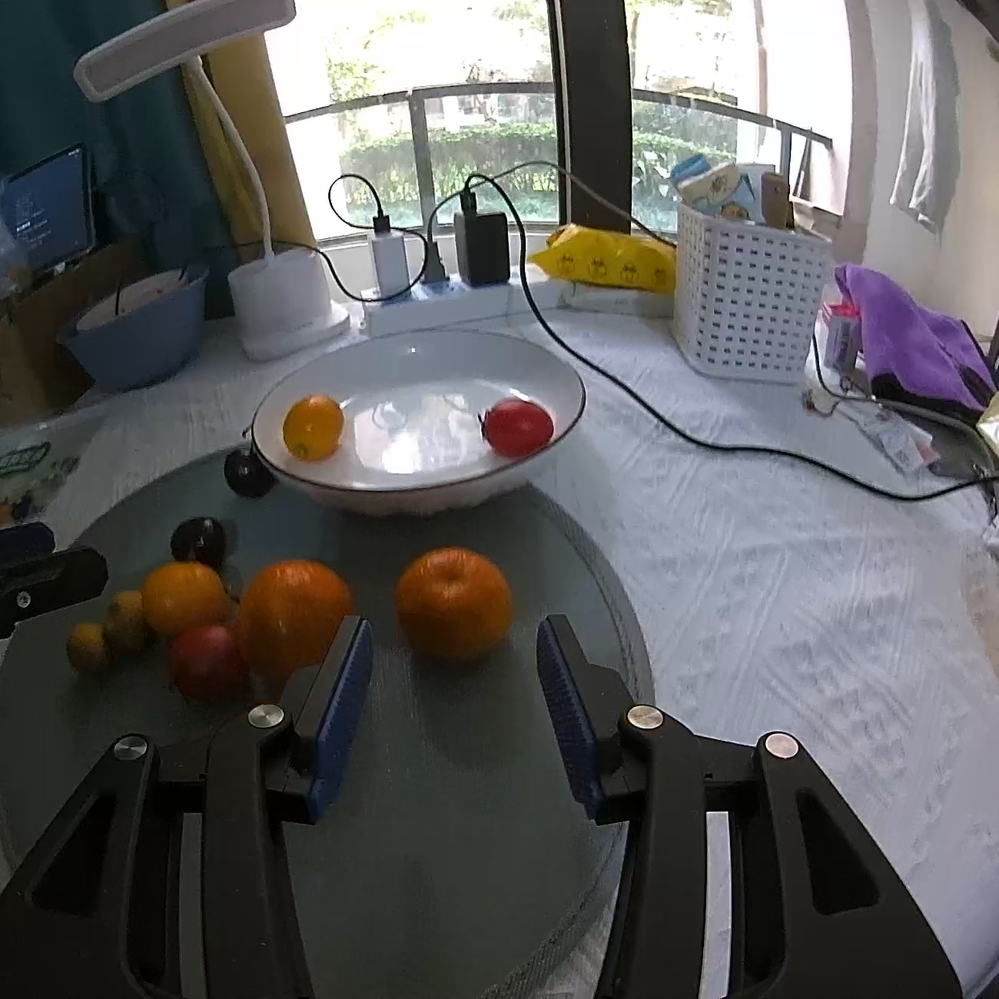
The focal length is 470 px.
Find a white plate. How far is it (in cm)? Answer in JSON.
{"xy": [411, 393], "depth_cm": 29.2}
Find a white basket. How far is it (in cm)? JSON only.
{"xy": [748, 296], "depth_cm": 24.3}
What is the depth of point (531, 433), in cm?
21.4
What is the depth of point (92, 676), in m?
0.157
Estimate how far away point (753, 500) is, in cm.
20.3
